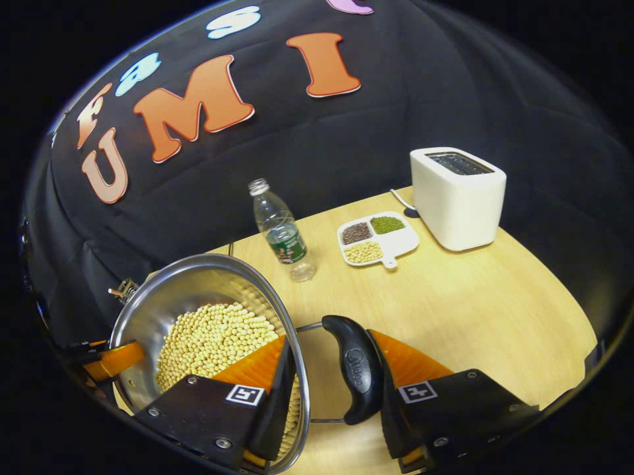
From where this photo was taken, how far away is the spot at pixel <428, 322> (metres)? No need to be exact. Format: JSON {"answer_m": 0.24}
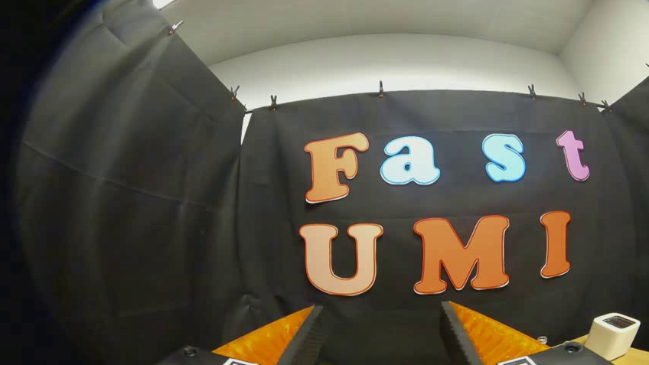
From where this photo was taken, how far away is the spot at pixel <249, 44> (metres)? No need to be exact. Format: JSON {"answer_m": 2.46}
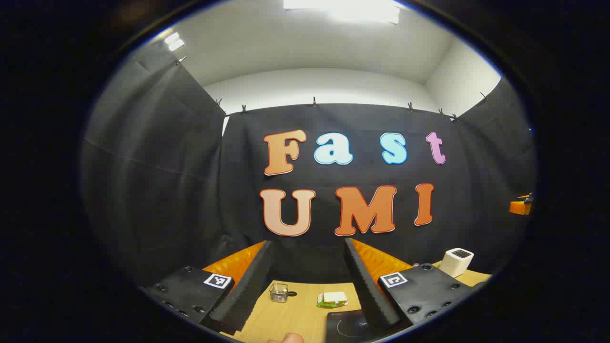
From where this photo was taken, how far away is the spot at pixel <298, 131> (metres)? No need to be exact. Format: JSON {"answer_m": 1.02}
